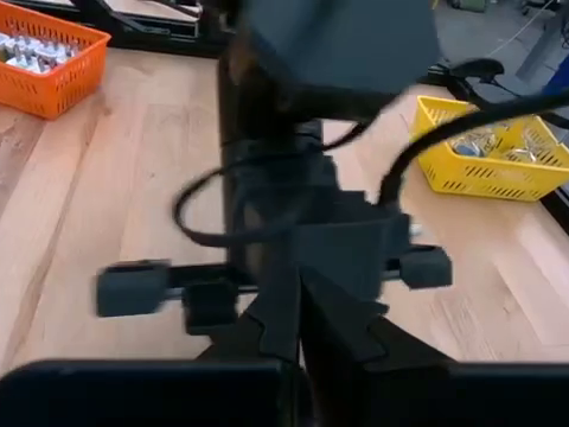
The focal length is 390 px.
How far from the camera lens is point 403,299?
315 mm

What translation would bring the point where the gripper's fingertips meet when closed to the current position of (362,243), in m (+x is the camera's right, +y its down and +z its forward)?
(0.026, -0.007, 0.039)

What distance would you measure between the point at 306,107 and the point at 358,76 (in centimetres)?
2.0

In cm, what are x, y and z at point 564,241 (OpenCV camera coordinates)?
(28.7, 2.9, 41.2)

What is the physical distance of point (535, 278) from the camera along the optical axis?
366 millimetres

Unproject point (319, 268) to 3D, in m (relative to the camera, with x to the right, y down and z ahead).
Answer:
(0.013, 0.021, 0.147)

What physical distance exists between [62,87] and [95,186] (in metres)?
0.11

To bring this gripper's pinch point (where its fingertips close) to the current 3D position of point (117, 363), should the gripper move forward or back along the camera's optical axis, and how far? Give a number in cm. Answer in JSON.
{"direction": "back", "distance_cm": 7.5}

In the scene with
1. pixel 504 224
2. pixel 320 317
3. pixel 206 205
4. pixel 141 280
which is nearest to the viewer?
pixel 320 317

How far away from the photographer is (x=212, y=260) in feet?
0.99

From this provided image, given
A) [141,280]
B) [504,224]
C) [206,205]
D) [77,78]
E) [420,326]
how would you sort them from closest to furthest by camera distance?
1. [141,280]
2. [420,326]
3. [206,205]
4. [77,78]
5. [504,224]

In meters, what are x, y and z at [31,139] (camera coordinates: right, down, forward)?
(-0.240, -0.070, 0.349)

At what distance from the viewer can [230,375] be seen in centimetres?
3.5

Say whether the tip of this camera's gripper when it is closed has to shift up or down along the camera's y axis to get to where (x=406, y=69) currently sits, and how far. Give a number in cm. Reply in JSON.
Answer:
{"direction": "up", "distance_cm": 6.8}

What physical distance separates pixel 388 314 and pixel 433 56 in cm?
21.3

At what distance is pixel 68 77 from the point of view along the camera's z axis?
0.36m

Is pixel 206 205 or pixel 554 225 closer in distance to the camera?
pixel 206 205

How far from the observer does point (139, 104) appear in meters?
0.42

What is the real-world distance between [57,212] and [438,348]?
314mm

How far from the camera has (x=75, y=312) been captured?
24.9 centimetres

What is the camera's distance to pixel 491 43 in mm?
3114

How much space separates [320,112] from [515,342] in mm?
277

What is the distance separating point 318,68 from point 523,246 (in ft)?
1.17

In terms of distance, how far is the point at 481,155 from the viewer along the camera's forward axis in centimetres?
42.7

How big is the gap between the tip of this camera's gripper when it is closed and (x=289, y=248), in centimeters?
3.7

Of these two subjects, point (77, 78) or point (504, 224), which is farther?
point (504, 224)

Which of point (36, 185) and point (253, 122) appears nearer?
point (253, 122)
